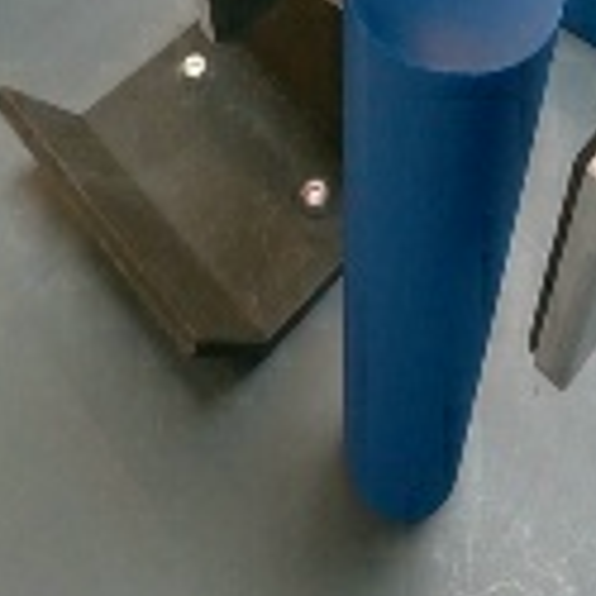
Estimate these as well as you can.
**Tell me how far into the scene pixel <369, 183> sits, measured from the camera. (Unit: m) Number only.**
0.156

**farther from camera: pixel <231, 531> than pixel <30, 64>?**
No.

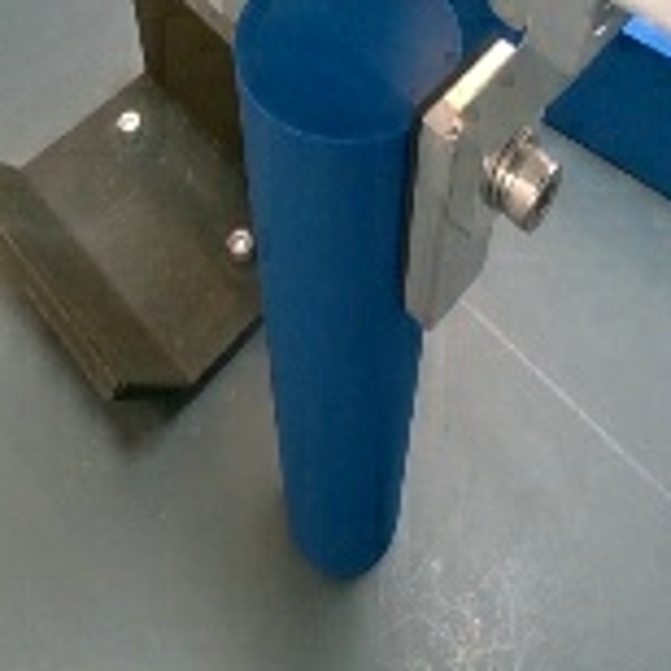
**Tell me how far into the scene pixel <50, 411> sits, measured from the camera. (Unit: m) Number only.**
0.255

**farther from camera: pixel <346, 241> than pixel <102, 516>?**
No.

